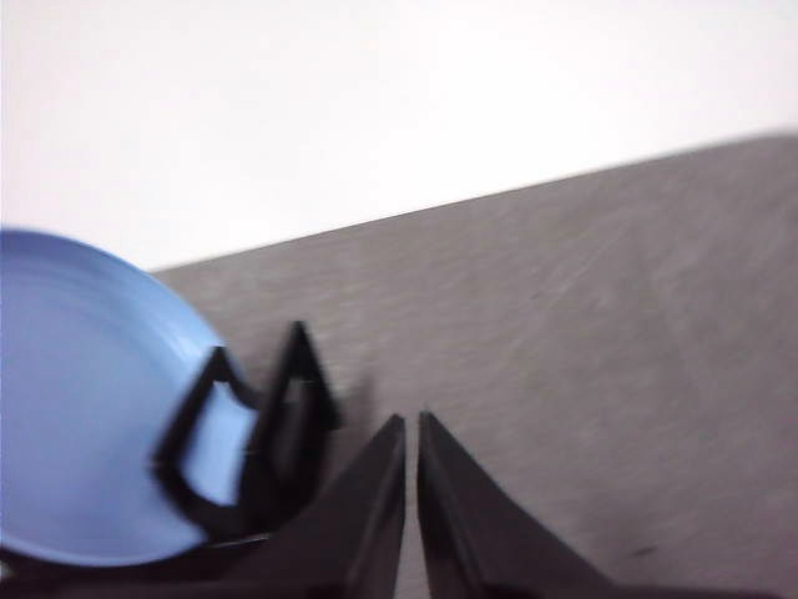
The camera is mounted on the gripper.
The straight-line distance between the gripper tips and the blue plate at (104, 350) is 11 inches.
